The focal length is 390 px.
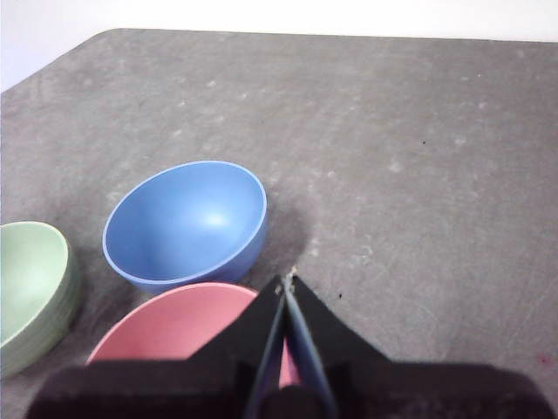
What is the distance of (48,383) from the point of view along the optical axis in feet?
0.178

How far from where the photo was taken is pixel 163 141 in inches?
22.91

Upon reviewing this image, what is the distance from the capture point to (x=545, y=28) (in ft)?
2.028

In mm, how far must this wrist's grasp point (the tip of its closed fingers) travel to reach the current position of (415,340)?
232

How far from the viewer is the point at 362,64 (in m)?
0.662

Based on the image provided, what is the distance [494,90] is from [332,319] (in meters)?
0.565

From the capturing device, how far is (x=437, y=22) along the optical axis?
67.8 centimetres

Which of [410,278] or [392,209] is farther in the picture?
[392,209]

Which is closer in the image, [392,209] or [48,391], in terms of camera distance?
[48,391]

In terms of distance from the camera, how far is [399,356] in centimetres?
31.5

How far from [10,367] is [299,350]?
31.1 centimetres

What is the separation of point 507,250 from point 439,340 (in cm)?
11.7

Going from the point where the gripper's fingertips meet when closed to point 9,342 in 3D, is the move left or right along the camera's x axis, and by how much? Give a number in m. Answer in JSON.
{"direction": "left", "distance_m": 0.204}

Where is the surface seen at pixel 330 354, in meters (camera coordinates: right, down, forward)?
(0.009, 0.030, 0.081)

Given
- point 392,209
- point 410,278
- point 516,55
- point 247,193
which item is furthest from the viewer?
point 516,55

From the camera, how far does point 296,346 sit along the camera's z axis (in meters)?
0.105

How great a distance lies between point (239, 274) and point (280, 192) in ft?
0.504

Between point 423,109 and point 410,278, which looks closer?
point 410,278

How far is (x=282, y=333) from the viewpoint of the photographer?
116mm

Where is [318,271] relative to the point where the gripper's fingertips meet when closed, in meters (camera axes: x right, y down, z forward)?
(0.032, 0.036, 0.250)

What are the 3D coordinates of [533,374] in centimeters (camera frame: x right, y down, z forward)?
(18.3, 12.3, 29.2)

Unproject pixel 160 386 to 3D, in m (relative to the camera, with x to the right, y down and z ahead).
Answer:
(-0.017, 0.024, 0.053)

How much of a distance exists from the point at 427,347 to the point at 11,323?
0.394 meters

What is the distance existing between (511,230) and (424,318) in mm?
133

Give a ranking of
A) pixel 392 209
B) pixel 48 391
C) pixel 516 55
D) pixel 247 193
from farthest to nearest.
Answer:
pixel 516 55 > pixel 392 209 > pixel 247 193 > pixel 48 391

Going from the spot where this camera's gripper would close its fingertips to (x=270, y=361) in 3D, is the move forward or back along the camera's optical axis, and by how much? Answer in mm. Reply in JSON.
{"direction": "back", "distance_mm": 38}

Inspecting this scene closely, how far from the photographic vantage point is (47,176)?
56.0 centimetres
